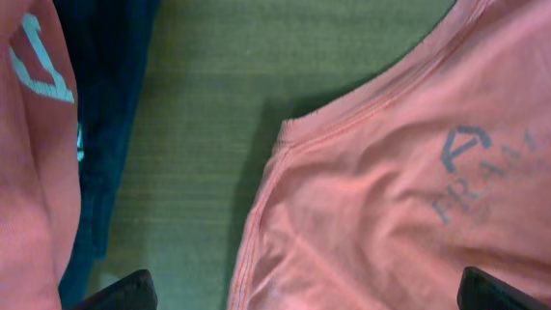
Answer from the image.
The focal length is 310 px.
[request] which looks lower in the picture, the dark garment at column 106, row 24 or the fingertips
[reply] the fingertips
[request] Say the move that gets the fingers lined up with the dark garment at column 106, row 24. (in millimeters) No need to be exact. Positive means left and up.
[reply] (+112, +71)
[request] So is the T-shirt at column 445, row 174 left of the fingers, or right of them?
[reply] right
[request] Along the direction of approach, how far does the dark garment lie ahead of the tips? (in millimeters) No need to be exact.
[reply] 120
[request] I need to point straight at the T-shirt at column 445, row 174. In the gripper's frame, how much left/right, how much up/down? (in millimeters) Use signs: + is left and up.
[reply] (-101, -30)
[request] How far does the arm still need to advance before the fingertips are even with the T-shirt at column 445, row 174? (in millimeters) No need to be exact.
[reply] 138
